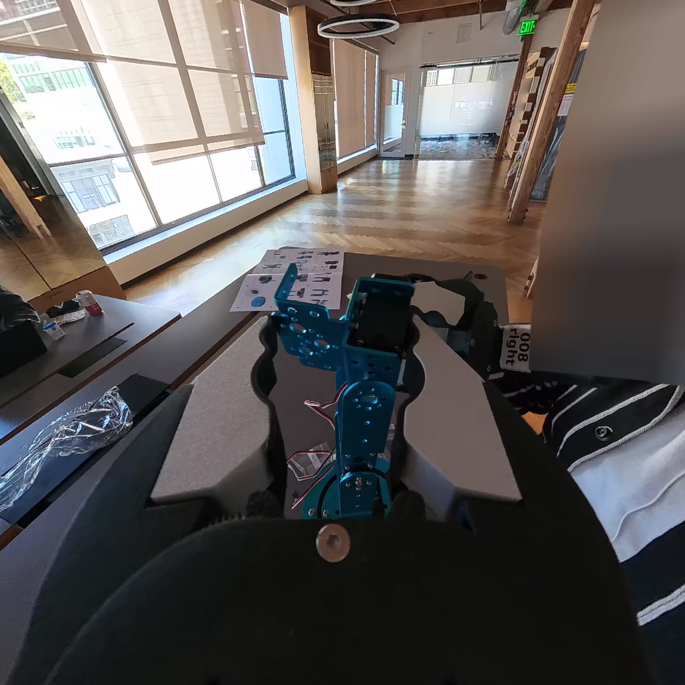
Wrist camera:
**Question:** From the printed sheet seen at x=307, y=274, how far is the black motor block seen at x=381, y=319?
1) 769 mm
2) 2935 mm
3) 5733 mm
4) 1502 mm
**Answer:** 1

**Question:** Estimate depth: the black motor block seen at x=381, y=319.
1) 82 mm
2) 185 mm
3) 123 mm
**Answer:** 3

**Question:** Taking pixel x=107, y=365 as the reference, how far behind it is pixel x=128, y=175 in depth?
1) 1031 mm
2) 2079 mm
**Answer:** 2

